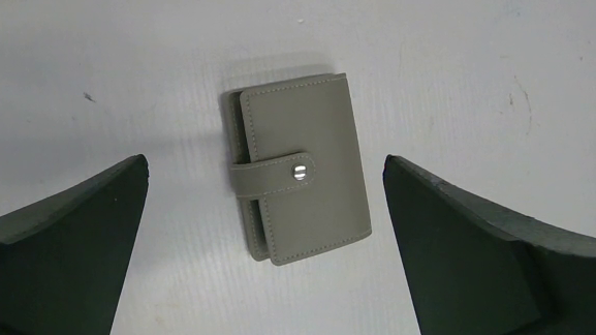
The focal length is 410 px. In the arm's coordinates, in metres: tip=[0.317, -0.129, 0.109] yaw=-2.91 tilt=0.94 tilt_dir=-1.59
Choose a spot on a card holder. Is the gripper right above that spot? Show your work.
Card holder: at (294, 171)
Spot straight below the gripper: (209, 150)
Offset right in the picture ≈ 0.046 m
Offset up in the picture ≈ -0.012 m
Picture right, in the arm's axes = (cos(yaw), sin(yaw)) = (cos(-2.91), sin(-2.91)) = (-0.973, -0.230)
Picture up, in the arm's axes = (-sin(yaw), cos(yaw)) = (0.230, -0.973)
Move = offset right × picture right + offset up × picture up = 0.046 × (-0.973, -0.230) + (-0.012) × (0.230, -0.973) = (-0.048, 0.001) m
Goal = tip + move = (0.317, -0.129) + (-0.048, 0.001) = (0.269, -0.128) m
Length of the move = √((-0.048)² + 0.001²) = 0.048 m
Lined up (within 0.02 m)? 0.048 ≥ 0.02, so no
